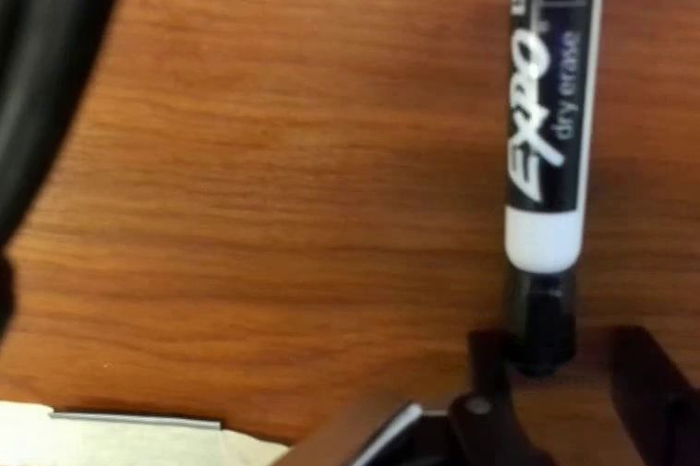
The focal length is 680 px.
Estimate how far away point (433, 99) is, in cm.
15.0
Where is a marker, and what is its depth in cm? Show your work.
Location: (549, 129)
Edges: (506, 167), (588, 171)
Size in the image = √((588 - 506)² + (171 - 167)²) = 82 px
True size ≈ 1.7 cm
Depth = focal length · true size / size in the image = 680 · 1.7 / 82 = 14.1 cm
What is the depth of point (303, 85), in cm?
15.1
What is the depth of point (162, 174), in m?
0.163
